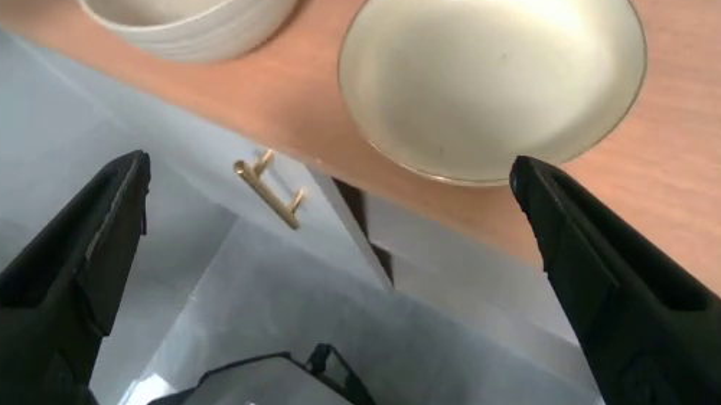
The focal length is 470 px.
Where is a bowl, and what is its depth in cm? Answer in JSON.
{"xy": [495, 49], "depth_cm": 24.4}
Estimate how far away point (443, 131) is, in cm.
23.4
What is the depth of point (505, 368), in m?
0.84
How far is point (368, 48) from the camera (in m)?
0.25
